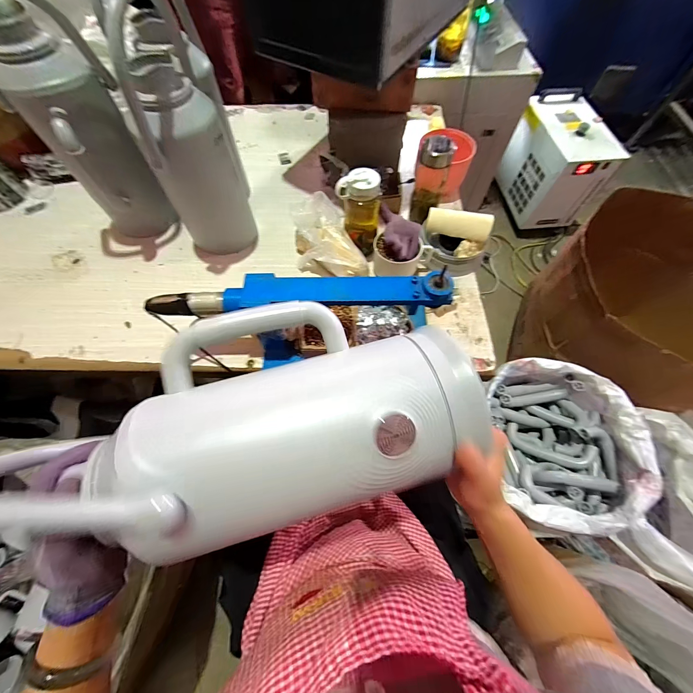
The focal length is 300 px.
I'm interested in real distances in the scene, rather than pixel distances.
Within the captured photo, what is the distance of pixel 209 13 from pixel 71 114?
2.663 feet

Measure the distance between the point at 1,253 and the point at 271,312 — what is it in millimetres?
919

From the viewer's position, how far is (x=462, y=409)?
27.2 centimetres

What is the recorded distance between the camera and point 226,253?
2.505 ft

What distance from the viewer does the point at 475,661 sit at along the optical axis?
0.220 meters

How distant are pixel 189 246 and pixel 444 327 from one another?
0.678 meters

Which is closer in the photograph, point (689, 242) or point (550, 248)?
point (689, 242)

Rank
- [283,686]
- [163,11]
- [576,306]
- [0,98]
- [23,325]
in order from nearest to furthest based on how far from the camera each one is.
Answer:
[283,686], [163,11], [0,98], [23,325], [576,306]

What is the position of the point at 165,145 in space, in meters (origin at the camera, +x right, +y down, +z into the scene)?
(-0.311, -0.346, 0.507)

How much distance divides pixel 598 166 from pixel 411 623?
6.177ft

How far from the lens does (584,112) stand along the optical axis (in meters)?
1.438

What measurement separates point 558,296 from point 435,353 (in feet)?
3.221

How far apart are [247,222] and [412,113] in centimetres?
71.3

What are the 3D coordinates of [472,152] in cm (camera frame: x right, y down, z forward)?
(33.1, -50.7, 77.3)

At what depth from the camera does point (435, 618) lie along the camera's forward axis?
0.249m

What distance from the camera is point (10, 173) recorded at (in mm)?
792

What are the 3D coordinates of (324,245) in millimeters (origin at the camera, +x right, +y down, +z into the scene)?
(-49, -231, 671)

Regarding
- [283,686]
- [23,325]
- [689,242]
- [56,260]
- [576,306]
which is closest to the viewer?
[283,686]

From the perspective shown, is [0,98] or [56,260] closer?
[0,98]

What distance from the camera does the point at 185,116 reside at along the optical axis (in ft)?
1.636

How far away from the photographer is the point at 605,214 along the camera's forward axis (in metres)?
1.570

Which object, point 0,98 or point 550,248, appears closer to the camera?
point 0,98

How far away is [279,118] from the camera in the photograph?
99.5 centimetres
